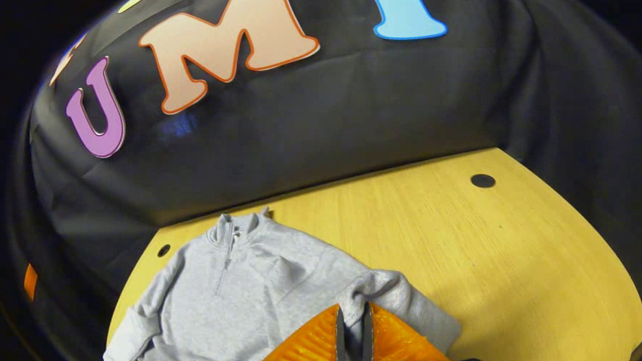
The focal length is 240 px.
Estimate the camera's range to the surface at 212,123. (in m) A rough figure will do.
0.50 m
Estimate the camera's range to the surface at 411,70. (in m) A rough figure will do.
0.43 m
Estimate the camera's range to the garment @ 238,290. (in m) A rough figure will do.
0.34 m
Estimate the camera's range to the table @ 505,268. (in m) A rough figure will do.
0.23 m
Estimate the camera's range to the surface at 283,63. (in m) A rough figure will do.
0.44 m
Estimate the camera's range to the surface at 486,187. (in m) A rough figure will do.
0.40 m
